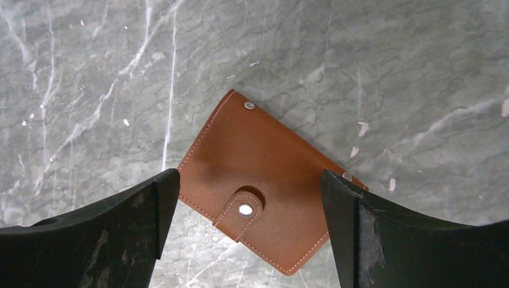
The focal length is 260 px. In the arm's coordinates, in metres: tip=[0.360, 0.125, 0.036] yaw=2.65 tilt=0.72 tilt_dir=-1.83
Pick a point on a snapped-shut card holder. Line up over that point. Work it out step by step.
Snapped-shut card holder: pixel (270, 168)
Going straight down, the gripper lands at: (254, 169)
Error right in the picture ~ 0.010 m
Error up in the picture ~ 0.001 m
Picture right, in the arm's axes = (cos(yaw), sin(yaw)) = (cos(2.65), sin(2.65)) = (-0.882, 0.472)
Picture up, in the arm's axes = (-sin(yaw), cos(yaw)) = (-0.472, -0.882)
Move = error right * picture right + error up * picture up = 0.010 * (-0.882, 0.472) + 0.001 * (-0.472, -0.882) = (-0.009, 0.004) m
Goal = tip + move = (0.360, 0.125) + (-0.009, 0.004) = (0.351, 0.129) m
Length of the move = sqrt((-0.009)**2 + 0.004**2) = 0.010 m
Lined up to begin with (within 0.02 m)? 0.010 < 0.02, so yes
